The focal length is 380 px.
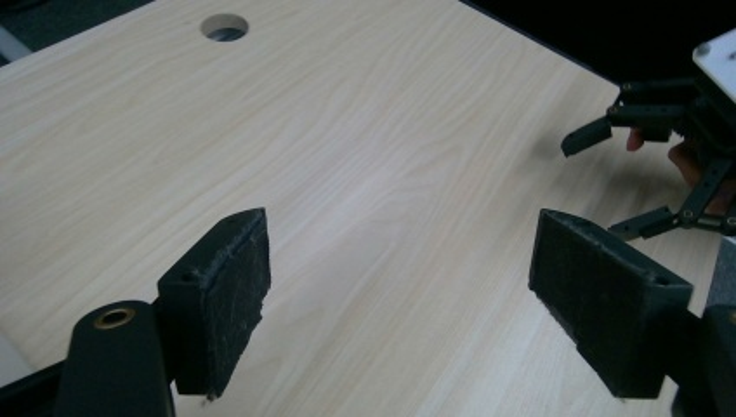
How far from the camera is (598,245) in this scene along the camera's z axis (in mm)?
77

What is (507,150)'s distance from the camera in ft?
1.184

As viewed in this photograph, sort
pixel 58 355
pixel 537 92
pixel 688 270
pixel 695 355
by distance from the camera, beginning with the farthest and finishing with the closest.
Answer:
pixel 537 92 > pixel 688 270 > pixel 58 355 > pixel 695 355

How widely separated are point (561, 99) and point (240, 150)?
0.339 m

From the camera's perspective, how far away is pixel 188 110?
336mm

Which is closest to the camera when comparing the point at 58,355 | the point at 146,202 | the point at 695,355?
the point at 695,355

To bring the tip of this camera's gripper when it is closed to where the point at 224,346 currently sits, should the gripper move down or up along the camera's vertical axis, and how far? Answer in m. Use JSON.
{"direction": "down", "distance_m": 0.020}

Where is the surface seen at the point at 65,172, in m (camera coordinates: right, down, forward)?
(-0.234, -0.027, 0.289)

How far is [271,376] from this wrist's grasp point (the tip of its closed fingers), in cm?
17.3

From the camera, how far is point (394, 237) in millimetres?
297

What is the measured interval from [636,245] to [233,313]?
1.175 feet

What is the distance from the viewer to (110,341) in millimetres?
58

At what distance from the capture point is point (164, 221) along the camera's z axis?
27.9 centimetres

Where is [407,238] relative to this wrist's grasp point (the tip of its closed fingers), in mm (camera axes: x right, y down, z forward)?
(22, 18, 185)

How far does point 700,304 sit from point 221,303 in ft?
1.238

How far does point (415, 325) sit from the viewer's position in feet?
0.862

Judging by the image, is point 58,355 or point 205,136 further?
point 205,136

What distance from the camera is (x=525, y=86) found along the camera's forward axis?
1.354 feet

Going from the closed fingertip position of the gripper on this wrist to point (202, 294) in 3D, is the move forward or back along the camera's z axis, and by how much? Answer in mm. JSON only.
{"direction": "back", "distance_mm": 48}

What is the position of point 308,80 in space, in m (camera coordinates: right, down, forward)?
(-0.058, -0.126, 0.374)

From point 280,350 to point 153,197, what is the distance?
154 millimetres

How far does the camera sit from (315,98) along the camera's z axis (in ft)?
1.190

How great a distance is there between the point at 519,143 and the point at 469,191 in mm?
87

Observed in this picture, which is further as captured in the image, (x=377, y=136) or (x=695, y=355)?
(x=377, y=136)

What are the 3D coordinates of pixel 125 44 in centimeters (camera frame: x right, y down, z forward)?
(-23.8, -16.2, 36.9)

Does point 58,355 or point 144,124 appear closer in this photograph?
point 58,355

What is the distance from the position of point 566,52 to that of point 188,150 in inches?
19.35
